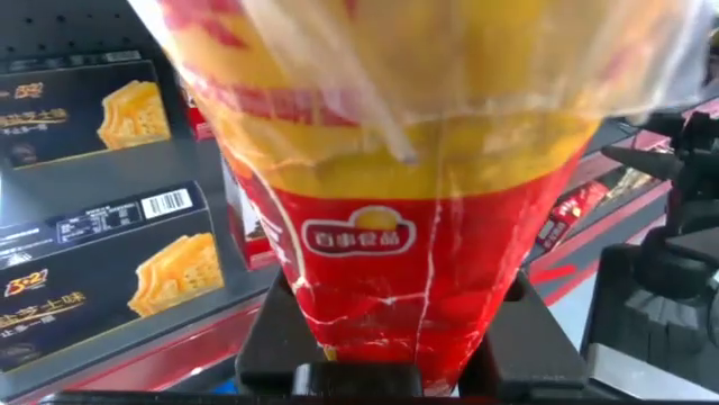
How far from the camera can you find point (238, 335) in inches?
12.32

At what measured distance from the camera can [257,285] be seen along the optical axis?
324mm
